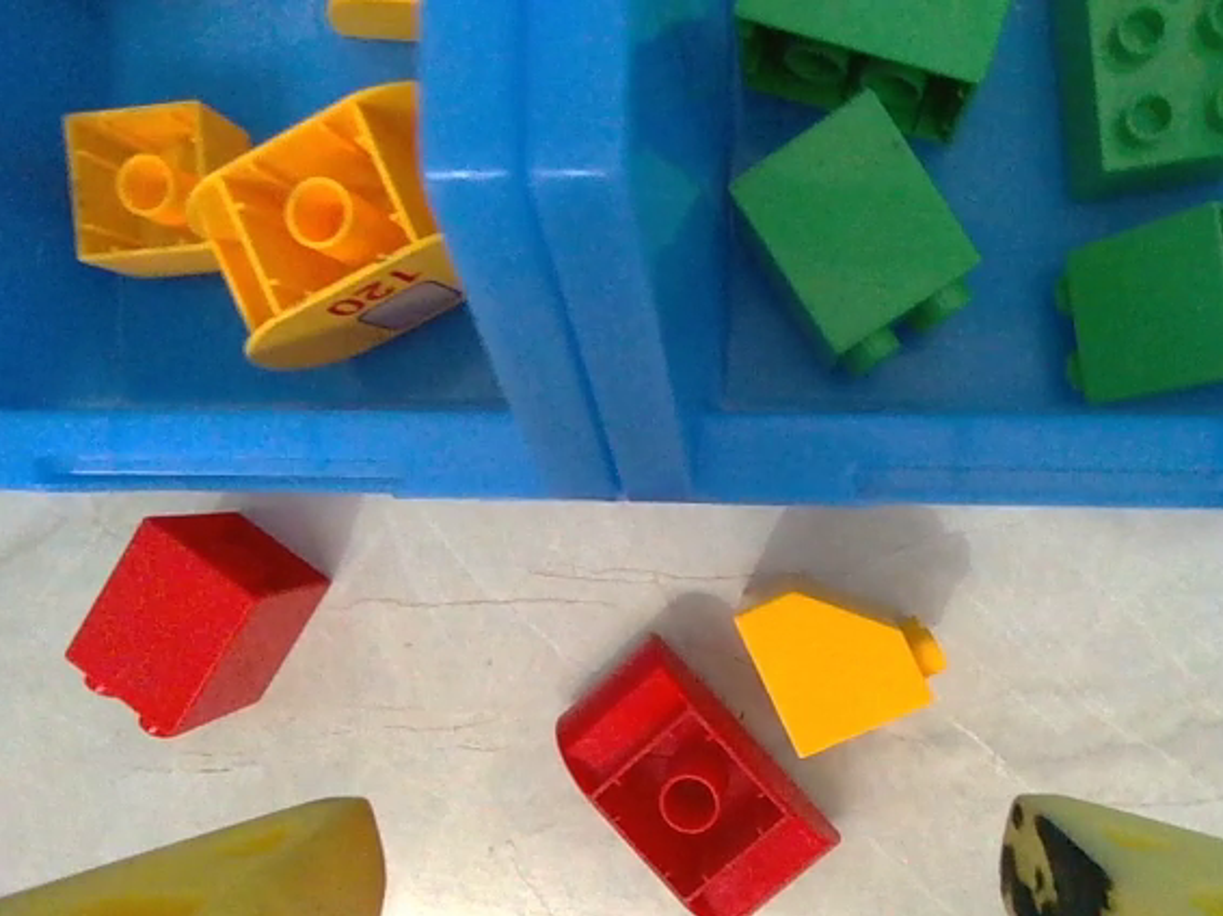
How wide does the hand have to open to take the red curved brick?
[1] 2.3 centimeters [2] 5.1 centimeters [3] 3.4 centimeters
[3]
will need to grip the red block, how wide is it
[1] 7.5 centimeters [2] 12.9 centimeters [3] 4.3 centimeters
[3]
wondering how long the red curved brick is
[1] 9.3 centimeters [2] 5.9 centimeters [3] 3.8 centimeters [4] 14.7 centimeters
[2]
